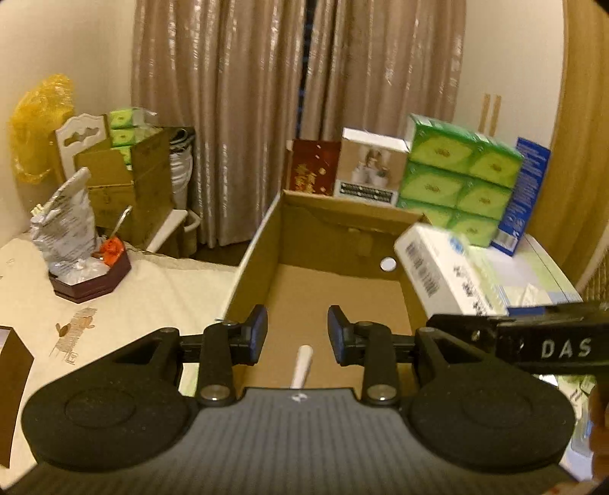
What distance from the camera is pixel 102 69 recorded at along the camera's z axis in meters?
1.162

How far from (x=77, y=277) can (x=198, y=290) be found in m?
0.393

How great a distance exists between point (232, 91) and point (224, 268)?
39.41 inches

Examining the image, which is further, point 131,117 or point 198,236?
point 198,236

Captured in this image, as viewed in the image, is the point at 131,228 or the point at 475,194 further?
the point at 131,228

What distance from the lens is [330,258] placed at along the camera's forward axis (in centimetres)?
44.4

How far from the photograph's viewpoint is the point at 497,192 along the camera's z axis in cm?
50.7

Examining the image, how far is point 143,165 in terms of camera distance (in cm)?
91.2

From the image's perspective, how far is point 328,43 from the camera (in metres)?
1.150

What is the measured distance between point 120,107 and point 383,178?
1.738 m

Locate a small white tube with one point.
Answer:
(302, 365)

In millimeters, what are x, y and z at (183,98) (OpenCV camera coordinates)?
(-664, -824, 1386)

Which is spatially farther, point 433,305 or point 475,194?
point 475,194

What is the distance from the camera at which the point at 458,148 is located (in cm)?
47.7

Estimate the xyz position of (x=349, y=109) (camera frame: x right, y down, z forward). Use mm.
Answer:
(266, -687, 1356)

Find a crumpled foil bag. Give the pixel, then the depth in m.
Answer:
(68, 228), 0.697 m

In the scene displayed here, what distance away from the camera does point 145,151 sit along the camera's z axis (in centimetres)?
90.9

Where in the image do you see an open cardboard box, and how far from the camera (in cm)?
(255,243), 27.2 cm

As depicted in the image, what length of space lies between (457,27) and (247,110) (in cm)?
127.2

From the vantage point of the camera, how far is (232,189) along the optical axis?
161.5 centimetres
